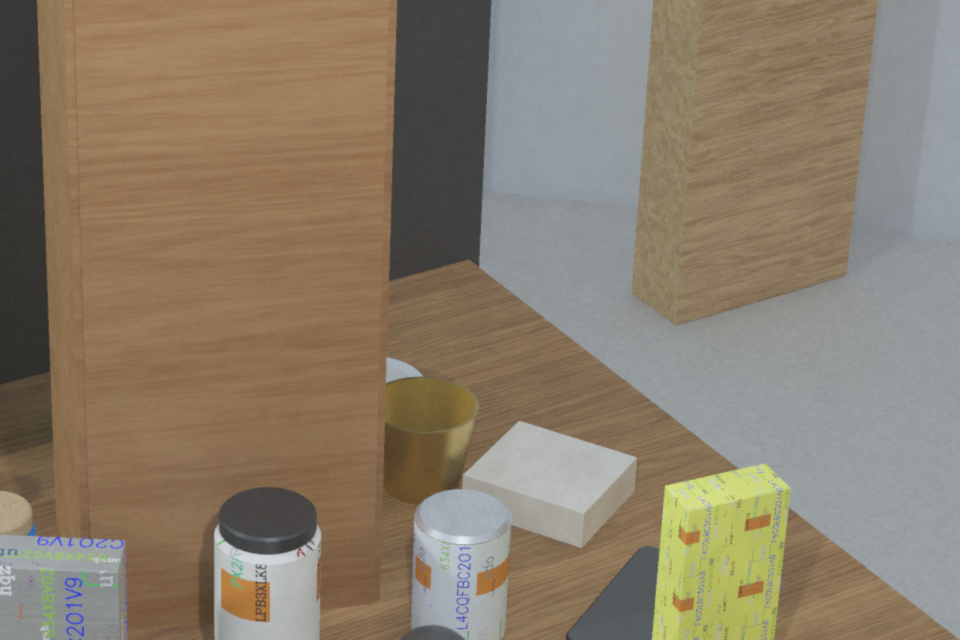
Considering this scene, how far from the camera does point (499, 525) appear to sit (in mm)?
2214

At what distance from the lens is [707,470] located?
2501 millimetres

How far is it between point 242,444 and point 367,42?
13.24 inches

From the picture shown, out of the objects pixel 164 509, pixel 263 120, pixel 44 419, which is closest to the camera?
pixel 263 120

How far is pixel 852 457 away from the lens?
429.3 cm

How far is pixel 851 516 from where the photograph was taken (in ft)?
13.630

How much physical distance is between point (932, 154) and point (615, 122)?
0.529 meters

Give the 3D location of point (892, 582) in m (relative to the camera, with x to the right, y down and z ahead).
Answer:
(0.567, 0.361, 4.013)

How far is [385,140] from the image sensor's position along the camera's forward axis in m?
2.113

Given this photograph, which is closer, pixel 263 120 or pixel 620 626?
pixel 263 120

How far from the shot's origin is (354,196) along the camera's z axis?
212.5 centimetres

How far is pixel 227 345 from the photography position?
7.083 ft

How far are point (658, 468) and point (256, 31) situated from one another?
0.644 m

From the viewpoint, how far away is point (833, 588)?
2353 millimetres

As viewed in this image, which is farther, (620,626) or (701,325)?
(701,325)

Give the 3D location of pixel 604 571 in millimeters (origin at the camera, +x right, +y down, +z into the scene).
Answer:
(101, 203, 2361)

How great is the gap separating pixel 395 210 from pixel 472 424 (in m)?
0.382
